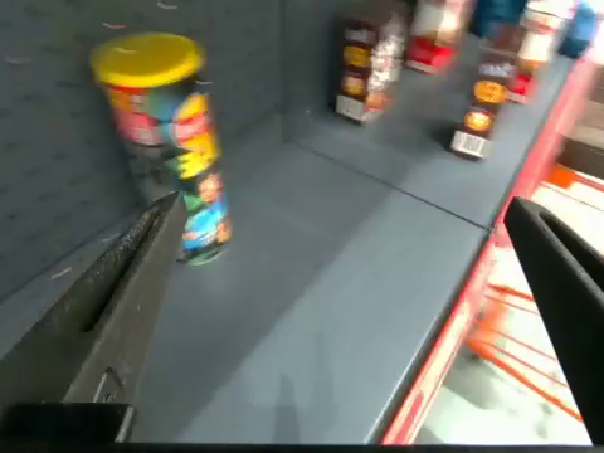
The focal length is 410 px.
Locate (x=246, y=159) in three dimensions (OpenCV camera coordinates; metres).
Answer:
(-0.066, -0.080, 0.492)

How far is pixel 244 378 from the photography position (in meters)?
0.335

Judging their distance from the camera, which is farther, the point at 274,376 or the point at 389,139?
the point at 389,139

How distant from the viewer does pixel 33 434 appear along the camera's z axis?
59mm

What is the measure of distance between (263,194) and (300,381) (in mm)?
210

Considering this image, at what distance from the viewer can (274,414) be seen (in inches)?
12.55

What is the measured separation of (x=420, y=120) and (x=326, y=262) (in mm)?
301

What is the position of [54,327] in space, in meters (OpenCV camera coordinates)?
(-0.045, 0.019, 0.076)

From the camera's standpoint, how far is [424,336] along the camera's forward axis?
369 millimetres

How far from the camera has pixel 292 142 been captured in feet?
1.713

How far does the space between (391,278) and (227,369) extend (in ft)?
0.588

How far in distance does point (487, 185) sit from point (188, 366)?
410mm

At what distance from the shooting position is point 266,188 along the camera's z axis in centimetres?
46.7

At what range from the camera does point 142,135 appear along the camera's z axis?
0.309 m

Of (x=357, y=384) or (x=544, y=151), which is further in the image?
(x=544, y=151)

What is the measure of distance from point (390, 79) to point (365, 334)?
1.358ft

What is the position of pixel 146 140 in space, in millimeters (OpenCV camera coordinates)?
(-116, -65, 312)

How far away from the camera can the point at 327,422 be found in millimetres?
317

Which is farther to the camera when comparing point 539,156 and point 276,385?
point 539,156

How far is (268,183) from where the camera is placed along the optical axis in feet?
1.547
